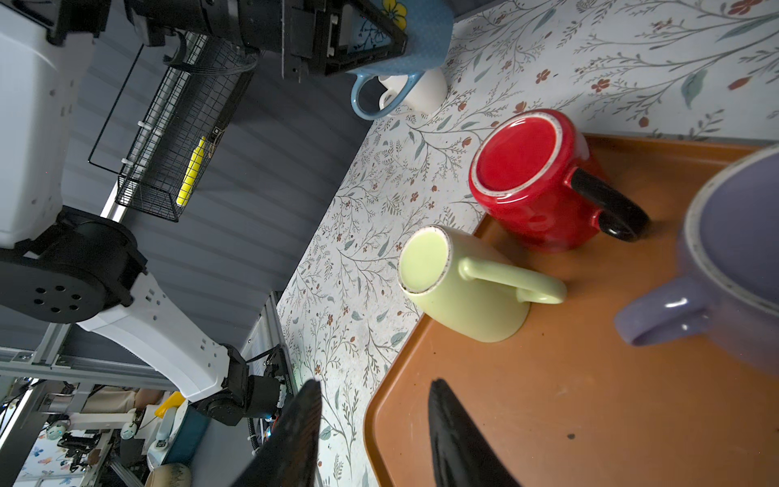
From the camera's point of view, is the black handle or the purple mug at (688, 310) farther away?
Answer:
black handle
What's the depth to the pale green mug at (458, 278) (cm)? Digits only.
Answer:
19.8
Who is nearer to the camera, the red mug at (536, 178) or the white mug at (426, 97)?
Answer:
red mug
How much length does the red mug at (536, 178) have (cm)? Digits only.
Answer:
11.4
